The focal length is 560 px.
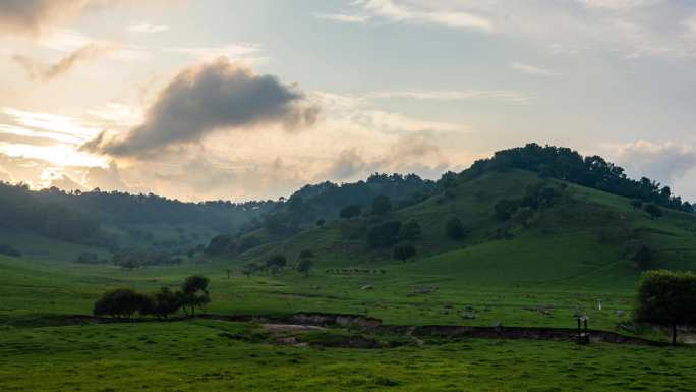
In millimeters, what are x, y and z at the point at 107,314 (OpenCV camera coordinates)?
(-33844, 16600, 78688)

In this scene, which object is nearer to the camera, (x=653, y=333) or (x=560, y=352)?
(x=560, y=352)

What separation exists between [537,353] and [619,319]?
29.0 metres

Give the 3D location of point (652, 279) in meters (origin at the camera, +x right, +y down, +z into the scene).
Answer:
(34.69, 9.50, 63.69)

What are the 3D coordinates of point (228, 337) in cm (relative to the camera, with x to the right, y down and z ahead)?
(-1362, 1612, 6375)

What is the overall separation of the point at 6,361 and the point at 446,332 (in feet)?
153

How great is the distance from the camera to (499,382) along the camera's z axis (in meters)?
40.6

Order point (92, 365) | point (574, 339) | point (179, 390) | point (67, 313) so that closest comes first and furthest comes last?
point (179, 390)
point (92, 365)
point (574, 339)
point (67, 313)

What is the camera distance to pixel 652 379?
4162 cm

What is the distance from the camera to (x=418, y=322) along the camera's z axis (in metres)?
73.8

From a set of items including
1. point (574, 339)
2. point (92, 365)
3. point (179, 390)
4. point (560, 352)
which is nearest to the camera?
point (179, 390)

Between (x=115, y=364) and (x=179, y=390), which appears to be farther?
(x=115, y=364)

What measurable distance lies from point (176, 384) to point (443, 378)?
63.3 ft

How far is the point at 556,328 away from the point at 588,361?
19159mm

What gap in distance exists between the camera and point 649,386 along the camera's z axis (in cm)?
3922

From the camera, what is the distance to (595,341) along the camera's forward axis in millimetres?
63156

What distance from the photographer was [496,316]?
77.3m

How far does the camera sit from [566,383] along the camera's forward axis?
1593 inches

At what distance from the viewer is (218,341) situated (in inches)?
2349

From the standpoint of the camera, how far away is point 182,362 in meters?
48.0

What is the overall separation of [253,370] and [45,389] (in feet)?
49.6

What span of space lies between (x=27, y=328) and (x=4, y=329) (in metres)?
3.22

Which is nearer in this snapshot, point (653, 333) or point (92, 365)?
point (92, 365)
